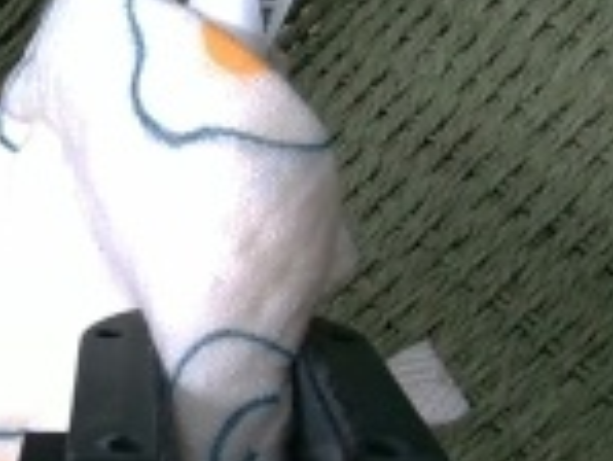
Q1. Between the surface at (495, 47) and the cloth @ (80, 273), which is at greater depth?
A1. the surface at (495, 47)

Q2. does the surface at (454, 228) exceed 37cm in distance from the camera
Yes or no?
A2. no

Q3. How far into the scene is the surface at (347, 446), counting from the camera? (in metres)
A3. roughly 0.077m

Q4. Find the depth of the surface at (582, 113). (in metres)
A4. roughly 0.288m

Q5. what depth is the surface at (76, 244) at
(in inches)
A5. roughly 4.4in

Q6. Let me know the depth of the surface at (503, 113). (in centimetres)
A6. roughly 29.9cm

